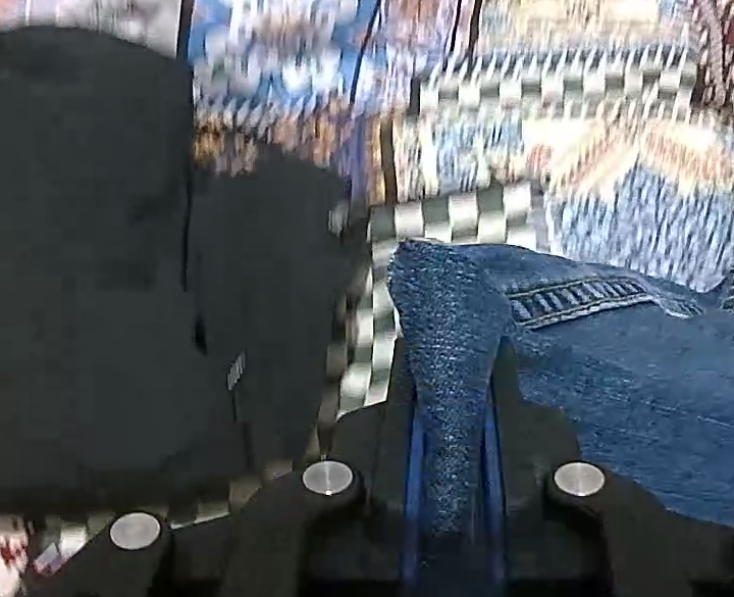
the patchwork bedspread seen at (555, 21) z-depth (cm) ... 41.6
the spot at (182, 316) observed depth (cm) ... 23.9
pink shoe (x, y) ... not in view
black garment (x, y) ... (45, 277)
